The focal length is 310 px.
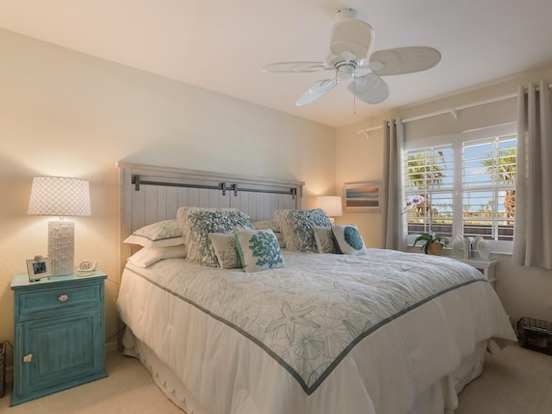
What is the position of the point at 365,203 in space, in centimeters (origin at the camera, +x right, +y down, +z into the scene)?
(126, -5, 427)

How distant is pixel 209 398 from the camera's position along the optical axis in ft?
4.59

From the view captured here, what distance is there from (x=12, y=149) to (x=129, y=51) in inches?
45.7

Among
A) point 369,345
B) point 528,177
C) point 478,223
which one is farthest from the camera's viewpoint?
point 478,223

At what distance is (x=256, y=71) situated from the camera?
291 cm

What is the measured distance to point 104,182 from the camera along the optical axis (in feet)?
8.79

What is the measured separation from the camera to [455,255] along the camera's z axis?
3294 mm

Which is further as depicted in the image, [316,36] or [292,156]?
[292,156]

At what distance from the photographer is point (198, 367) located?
1513 mm

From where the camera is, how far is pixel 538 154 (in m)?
2.74

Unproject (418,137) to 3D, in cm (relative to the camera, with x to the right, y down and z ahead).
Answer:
(177, -86, 376)

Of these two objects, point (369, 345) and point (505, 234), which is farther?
point (505, 234)

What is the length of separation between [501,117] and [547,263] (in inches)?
58.4

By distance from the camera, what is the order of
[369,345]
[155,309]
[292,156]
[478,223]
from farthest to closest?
[292,156], [478,223], [155,309], [369,345]

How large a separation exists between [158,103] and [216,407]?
2644 millimetres

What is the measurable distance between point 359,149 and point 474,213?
67.4 inches

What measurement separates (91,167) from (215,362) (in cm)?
205

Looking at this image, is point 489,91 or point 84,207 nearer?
point 84,207

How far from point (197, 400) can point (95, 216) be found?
1.76m

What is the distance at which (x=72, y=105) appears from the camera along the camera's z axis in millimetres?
2539

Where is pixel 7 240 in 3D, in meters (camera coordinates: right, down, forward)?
(-1.96, 0.25, 2.26)

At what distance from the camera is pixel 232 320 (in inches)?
55.3

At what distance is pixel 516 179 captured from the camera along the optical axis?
2.86 m
